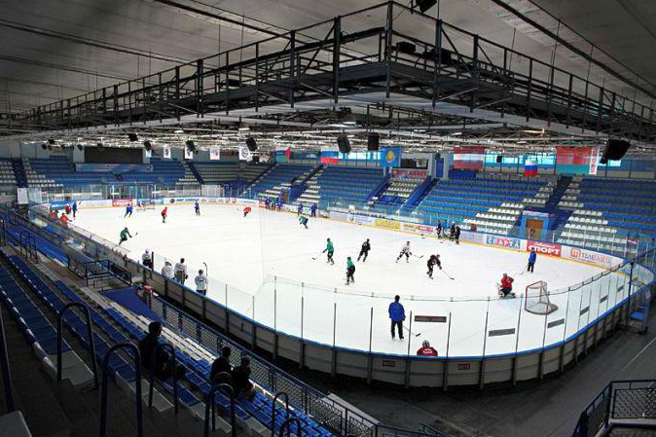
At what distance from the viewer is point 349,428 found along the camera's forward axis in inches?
329

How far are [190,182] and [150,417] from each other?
56.2 meters

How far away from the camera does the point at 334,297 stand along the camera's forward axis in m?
11.5

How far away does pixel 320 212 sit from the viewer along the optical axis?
39.9 meters

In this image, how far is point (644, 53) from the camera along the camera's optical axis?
1011cm

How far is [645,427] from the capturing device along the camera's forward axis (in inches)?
272

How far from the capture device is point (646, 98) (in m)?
15.1

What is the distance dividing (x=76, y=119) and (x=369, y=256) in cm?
1500

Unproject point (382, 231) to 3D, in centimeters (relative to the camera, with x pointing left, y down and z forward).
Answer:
(-411, 96, 3309)

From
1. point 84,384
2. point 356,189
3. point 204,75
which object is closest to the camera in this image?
point 84,384

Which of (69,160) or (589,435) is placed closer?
(589,435)

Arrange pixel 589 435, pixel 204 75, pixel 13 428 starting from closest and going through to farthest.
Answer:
pixel 13 428
pixel 589 435
pixel 204 75

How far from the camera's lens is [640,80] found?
12515 mm

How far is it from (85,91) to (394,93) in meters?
14.2

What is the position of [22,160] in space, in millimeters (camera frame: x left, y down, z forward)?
(32918, -6298, 46909)

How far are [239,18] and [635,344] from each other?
14.2 meters

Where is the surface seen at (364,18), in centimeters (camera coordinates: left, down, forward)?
(-71, -391, 848)

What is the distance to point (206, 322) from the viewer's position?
13922 mm

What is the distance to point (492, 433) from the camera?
859 cm

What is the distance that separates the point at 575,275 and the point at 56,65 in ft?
72.4

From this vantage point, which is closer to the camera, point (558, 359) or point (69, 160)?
point (558, 359)

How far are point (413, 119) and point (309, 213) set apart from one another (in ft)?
83.2

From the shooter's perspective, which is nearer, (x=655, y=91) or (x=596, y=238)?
(x=655, y=91)
